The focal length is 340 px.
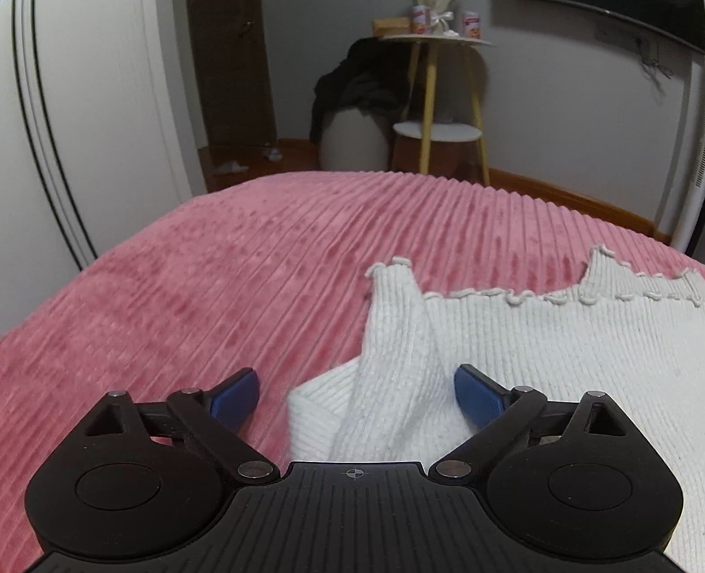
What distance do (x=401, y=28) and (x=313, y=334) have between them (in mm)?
1311

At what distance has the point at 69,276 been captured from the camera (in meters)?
0.753

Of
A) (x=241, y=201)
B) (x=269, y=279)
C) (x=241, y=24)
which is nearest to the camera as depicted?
(x=269, y=279)

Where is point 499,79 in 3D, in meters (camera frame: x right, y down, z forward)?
(0.680, -0.966, 1.241)

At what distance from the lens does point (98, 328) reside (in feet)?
0.638

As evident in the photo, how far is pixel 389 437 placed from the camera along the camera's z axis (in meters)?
0.105

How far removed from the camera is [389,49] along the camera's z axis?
4.087 feet

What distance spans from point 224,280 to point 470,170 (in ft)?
5.328

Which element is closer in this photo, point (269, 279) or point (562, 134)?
point (269, 279)

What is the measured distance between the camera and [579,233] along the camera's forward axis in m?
0.232

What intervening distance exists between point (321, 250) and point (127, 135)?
0.981 m

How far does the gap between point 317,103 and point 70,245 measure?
1208 mm

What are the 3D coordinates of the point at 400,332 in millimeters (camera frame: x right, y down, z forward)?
(20, 19, 140)

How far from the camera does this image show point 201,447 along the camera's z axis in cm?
6.9

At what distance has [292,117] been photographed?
6.661 feet

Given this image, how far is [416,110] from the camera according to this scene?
140.8cm

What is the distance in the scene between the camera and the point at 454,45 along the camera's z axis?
1.208m

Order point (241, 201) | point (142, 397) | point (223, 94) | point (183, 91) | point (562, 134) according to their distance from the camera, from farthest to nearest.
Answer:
point (223, 94)
point (562, 134)
point (183, 91)
point (241, 201)
point (142, 397)

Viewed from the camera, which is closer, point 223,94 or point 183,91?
point 183,91

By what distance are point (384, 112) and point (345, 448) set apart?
151.7cm

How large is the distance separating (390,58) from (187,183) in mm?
1031

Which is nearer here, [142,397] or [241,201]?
[142,397]

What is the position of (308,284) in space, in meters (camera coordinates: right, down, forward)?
(-0.027, -0.001, 0.203)
